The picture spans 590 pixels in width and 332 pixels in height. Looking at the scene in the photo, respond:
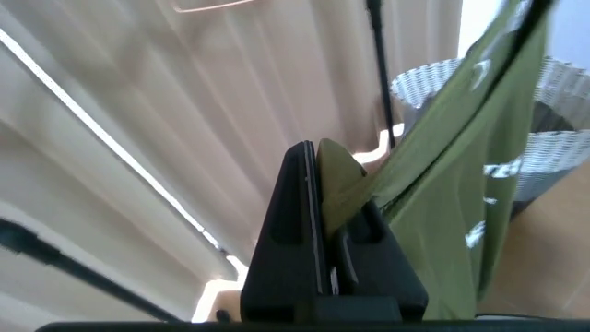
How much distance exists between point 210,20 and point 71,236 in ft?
2.046

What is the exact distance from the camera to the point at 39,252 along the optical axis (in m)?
0.419

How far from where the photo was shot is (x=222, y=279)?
112.3 centimetres

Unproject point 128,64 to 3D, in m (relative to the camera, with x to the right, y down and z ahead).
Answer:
(-0.346, -0.219, 0.638)

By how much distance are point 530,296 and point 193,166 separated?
994mm

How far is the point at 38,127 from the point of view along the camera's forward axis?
60.0 centimetres

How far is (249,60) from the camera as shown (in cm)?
79.0

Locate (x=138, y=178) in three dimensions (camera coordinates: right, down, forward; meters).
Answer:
(-0.391, 0.031, 0.771)

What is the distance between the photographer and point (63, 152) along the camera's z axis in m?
0.645

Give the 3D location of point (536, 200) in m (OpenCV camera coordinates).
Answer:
(0.796, 0.111, 0.954)

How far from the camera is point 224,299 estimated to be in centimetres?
111.0

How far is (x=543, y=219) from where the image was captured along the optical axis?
0.910 metres

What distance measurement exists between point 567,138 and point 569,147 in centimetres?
2.9

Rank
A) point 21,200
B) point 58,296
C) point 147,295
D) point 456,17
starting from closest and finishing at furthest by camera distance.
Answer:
1. point 21,200
2. point 58,296
3. point 147,295
4. point 456,17

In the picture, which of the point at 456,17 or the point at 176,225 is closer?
the point at 176,225

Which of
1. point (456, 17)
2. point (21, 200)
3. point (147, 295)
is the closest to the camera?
point (21, 200)

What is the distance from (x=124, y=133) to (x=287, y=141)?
483 millimetres

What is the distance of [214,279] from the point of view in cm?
111.1

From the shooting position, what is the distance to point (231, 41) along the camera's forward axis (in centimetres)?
74.1

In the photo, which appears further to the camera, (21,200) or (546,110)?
(546,110)

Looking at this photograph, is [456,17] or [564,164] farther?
[456,17]

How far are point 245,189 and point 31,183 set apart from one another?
544mm

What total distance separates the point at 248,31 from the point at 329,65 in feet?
0.993
